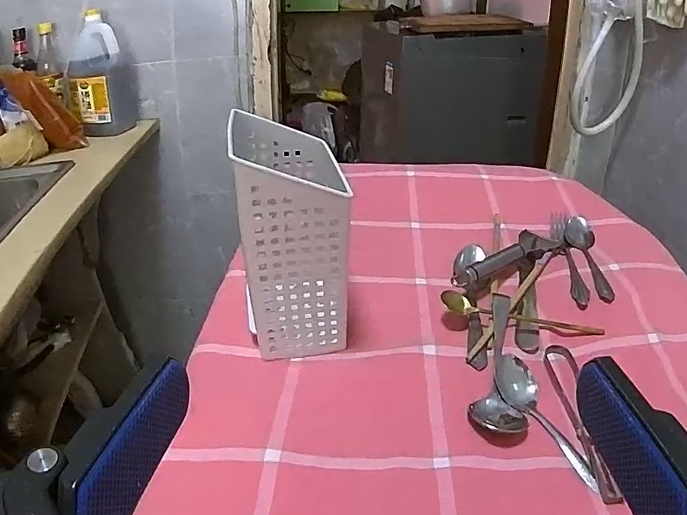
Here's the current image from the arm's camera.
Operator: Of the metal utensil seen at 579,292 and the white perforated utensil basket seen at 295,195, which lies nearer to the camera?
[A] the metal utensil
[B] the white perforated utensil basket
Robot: [B]
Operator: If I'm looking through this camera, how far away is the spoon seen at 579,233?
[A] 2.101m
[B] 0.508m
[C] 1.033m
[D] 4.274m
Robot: [B]
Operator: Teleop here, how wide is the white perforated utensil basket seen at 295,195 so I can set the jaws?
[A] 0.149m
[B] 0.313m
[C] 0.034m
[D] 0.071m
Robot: [D]
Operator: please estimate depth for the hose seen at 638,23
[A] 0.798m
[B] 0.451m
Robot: [A]
